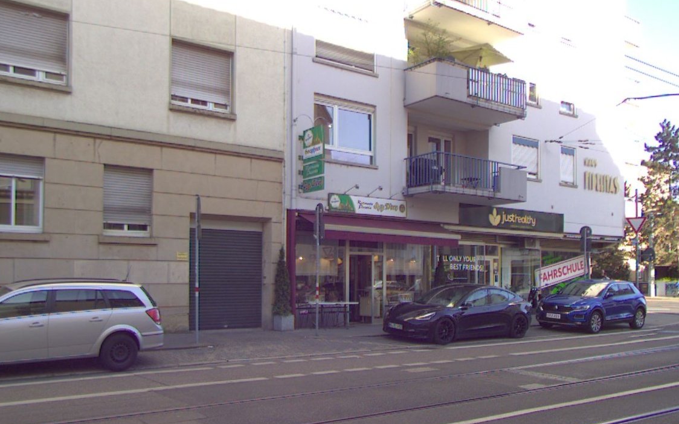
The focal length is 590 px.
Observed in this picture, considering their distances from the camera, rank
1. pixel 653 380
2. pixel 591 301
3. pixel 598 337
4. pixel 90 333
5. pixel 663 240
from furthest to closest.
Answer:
1. pixel 663 240
2. pixel 591 301
3. pixel 598 337
4. pixel 90 333
5. pixel 653 380

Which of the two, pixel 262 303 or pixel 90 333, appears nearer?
pixel 90 333

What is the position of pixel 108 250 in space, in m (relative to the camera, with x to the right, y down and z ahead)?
(-5.45, 0.88, 13.69)

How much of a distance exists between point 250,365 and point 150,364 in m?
1.91

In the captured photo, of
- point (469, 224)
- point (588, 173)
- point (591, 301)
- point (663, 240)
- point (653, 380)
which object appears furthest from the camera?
point (663, 240)

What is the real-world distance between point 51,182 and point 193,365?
588 cm

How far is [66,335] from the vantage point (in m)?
9.41

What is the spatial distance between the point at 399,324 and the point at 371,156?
599cm

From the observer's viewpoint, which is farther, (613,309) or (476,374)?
(613,309)

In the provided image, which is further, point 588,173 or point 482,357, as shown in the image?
point 588,173

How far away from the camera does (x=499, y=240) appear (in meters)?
23.9

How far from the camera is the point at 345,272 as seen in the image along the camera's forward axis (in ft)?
67.1

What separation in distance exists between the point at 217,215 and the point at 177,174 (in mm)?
1571

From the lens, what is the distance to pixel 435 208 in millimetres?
20268

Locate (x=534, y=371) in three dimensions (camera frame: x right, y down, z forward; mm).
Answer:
(2973, 2350, 9110)

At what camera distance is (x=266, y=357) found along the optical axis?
36.1 ft

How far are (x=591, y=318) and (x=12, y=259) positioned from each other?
15.8 m

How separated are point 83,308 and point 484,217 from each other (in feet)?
50.3

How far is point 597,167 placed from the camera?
26297 mm

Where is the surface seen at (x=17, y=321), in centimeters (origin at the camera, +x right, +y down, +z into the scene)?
(-507, 165, 903)

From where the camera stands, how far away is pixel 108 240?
1373 cm

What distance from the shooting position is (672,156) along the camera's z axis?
60.5 metres

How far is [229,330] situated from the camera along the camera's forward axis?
14548 millimetres
